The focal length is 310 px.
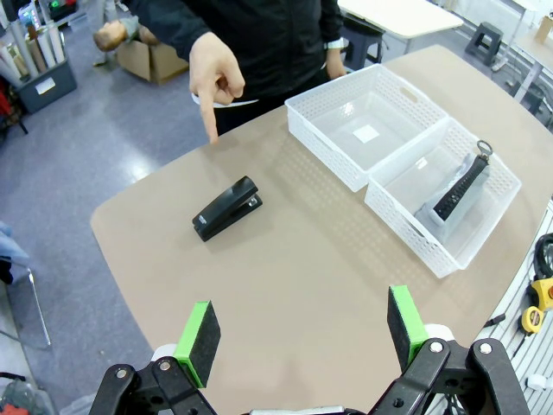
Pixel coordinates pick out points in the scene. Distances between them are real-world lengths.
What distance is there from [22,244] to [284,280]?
1769 millimetres

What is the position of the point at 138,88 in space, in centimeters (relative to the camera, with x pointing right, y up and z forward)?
(-106.1, 94.3, 210.2)

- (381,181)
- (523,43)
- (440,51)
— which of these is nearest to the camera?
(381,181)

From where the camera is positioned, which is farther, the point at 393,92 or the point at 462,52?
the point at 462,52

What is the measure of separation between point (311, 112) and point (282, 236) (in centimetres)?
28.1

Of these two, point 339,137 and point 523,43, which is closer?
point 339,137

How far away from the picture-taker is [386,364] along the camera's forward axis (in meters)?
0.404

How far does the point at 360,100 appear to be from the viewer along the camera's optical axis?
0.690 meters

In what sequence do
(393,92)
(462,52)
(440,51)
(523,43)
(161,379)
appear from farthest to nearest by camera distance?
1. (462,52)
2. (523,43)
3. (440,51)
4. (393,92)
5. (161,379)

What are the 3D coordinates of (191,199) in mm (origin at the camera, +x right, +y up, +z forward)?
(-151, 23, 535)

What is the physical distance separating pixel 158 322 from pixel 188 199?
0.217 meters

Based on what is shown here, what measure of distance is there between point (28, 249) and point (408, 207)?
6.169 feet

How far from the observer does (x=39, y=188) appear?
5.262 ft

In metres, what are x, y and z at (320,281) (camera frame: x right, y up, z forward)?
(0.066, -0.105, 0.469)

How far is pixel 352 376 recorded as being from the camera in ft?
1.295

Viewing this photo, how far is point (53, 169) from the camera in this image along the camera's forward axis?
1.687m

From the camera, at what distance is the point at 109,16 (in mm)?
1962

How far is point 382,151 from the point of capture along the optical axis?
0.611 meters

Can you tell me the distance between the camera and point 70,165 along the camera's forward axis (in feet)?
5.597

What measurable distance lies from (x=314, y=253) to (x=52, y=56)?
102.83 inches

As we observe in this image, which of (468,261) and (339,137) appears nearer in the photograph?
(468,261)

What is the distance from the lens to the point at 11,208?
1.510 metres

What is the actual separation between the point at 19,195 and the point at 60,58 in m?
1.173
